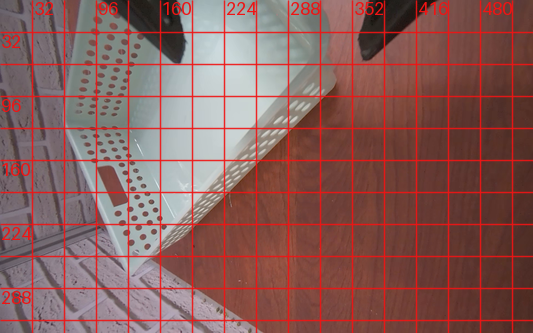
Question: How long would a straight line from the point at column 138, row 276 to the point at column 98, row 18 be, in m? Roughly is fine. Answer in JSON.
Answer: {"estimate_m": 0.42}

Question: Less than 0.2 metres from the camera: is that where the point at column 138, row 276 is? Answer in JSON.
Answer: {"estimate": false}

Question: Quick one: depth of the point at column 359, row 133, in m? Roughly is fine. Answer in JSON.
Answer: {"estimate_m": 0.16}

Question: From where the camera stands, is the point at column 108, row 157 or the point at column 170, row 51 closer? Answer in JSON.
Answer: {"estimate": "point at column 170, row 51"}

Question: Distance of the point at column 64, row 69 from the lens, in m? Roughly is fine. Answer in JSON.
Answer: {"estimate_m": 0.47}

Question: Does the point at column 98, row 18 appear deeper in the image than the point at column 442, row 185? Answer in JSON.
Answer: {"estimate": true}

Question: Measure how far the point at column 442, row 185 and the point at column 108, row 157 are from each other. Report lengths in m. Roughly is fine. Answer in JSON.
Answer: {"estimate_m": 0.43}

